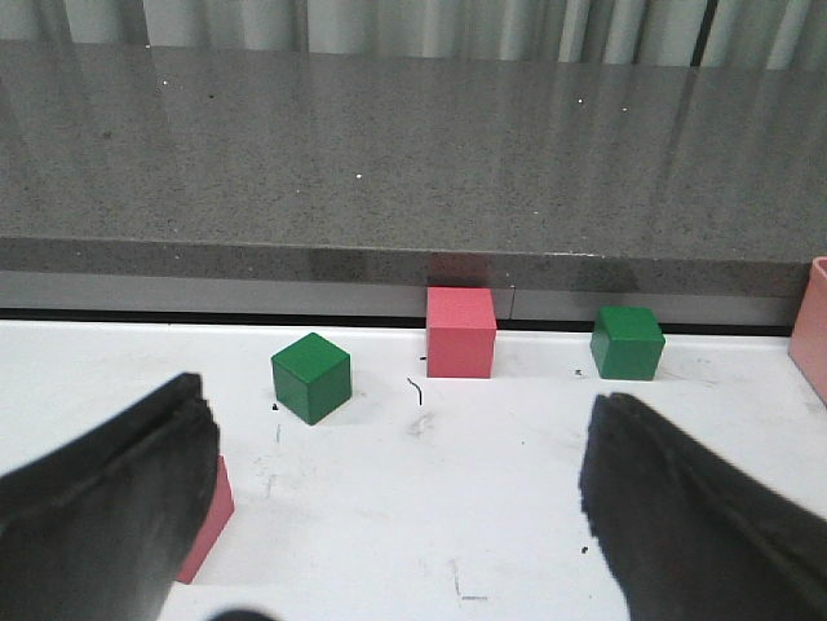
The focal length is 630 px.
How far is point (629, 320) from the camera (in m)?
0.579
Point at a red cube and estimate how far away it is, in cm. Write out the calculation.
Position in the image: (460, 313)
Edges: (461, 287), (461, 377)
Span in pixels = 377 - 287 = 90 px
Real span ≈ 8.2 cm
Distance = focal length · real span / span in pixels = 630 · 8.2 / 90 = 57.4 cm
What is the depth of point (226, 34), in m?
1.112
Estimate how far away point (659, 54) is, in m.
1.119
